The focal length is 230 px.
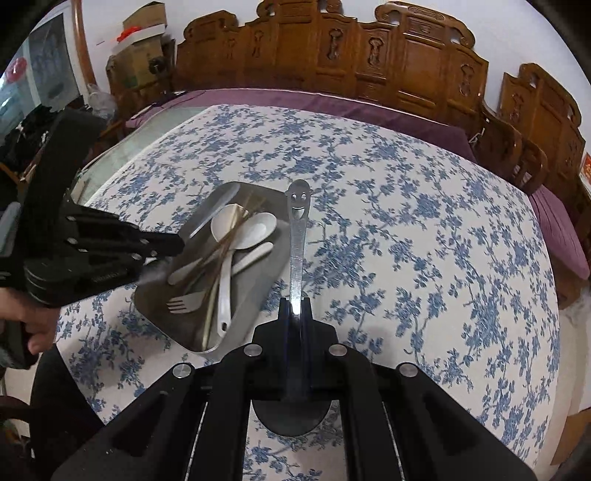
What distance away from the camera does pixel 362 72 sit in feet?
2.83

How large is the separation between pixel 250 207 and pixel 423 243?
25.4 cm

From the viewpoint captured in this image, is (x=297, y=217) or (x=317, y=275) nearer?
(x=297, y=217)

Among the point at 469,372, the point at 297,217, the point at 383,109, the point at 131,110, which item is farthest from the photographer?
the point at 131,110

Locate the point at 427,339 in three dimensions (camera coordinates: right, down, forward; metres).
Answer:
(0.153, 0.103, 0.214)

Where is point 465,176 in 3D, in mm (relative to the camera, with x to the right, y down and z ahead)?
(392, -167, 393)

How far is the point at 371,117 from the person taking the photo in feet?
2.63

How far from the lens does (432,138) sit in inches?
28.32

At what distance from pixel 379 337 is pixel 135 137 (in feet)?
3.00

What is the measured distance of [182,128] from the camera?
1.838ft

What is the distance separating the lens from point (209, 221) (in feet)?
0.96

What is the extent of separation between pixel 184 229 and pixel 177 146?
1.237 feet

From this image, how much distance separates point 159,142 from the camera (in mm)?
521

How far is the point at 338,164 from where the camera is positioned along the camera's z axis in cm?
40.0

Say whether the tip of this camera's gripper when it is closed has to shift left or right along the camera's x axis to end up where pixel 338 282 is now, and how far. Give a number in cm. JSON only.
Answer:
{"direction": "right", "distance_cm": 5.0}

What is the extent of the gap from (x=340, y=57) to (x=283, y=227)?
3.774ft

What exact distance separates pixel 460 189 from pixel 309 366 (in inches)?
18.63

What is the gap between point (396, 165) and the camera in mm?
402

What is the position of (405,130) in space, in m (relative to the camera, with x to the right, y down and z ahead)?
(0.447, -0.481, 0.746)

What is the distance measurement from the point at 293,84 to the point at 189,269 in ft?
4.12

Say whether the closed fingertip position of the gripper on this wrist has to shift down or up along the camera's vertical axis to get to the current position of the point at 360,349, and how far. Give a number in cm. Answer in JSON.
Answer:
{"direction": "down", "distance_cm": 6.8}

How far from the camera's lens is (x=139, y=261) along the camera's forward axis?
127 mm

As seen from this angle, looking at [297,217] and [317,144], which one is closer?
[297,217]

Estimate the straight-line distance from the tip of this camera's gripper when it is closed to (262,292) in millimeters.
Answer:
120

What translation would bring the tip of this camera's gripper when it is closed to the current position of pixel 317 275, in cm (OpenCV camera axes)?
(2.6, -0.5, 14.0)

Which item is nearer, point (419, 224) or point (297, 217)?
point (297, 217)

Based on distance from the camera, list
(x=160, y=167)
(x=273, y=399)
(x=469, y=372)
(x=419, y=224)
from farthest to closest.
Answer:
(x=160, y=167) → (x=419, y=224) → (x=469, y=372) → (x=273, y=399)
